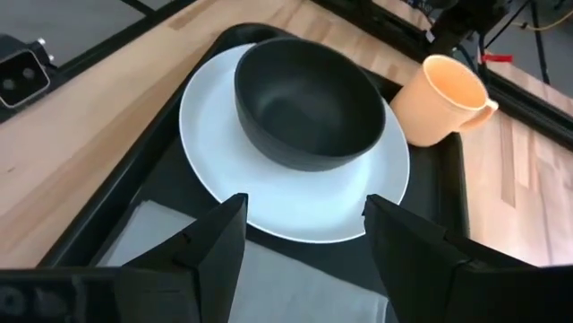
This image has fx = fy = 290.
From the camera, how far is the spot at (40, 242), in inches? Reply in plain English.
8.7 inches or so.
depth of the spot at (328, 28)
Answer in inches. Reply in plain English.
That's 19.1 inches.
Which is closer: the spot at (258, 263), the spot at (327, 44)? Reply in plain English.
The spot at (258, 263) is nearer the lens.
